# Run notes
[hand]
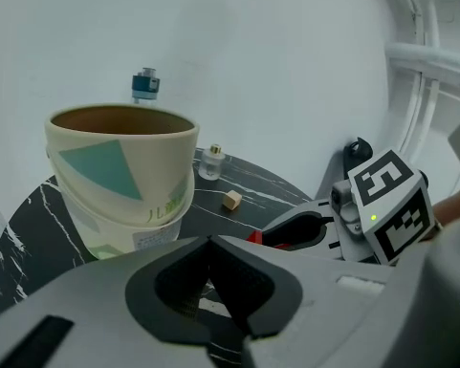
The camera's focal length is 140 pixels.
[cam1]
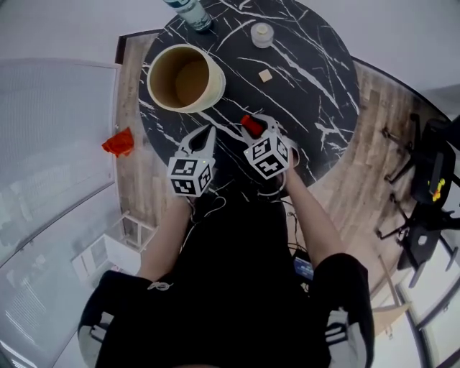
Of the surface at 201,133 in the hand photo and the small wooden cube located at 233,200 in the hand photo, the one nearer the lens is the small wooden cube located at 233,200 in the hand photo.
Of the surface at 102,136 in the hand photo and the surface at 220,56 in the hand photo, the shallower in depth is the surface at 102,136 in the hand photo.
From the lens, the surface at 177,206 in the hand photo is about 0.165 m away.
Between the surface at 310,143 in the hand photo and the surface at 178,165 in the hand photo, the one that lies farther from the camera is the surface at 310,143 in the hand photo.
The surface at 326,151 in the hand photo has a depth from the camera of 1.046 m.
